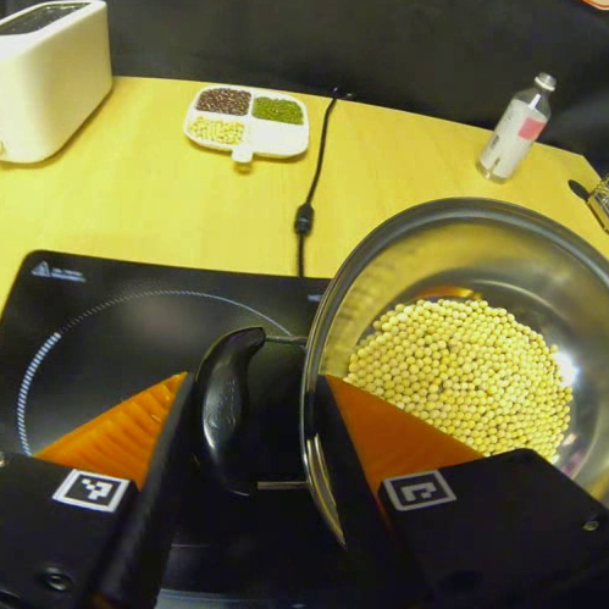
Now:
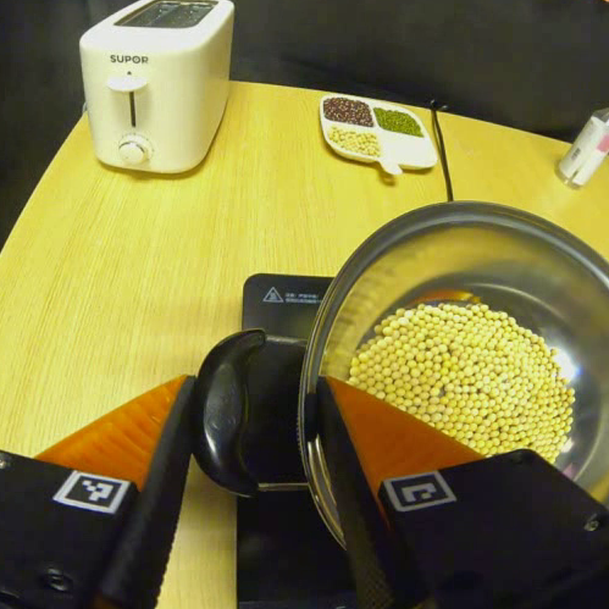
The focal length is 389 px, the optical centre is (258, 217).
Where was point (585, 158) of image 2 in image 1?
[505, 146]
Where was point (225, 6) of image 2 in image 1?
[92, 7]
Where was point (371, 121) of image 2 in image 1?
[246, 110]
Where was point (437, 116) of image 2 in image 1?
[336, 104]
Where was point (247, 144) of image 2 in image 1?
[111, 135]
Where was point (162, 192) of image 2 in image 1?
[19, 180]
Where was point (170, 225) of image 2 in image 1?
[14, 208]
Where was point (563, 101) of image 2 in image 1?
[491, 87]
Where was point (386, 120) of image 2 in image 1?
[264, 108]
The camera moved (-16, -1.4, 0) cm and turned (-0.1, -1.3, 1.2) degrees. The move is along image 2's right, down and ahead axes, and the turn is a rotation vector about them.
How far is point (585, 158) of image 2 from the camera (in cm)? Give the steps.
Same point in image 1: (505, 146)
Lens distortion: too large to triangulate
Depth by eye ≈ 45.4 cm
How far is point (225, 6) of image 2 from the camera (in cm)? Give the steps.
Same point in image 1: (92, 7)
Lens distortion: too large to triangulate
Depth by eye ≈ 37.9 cm
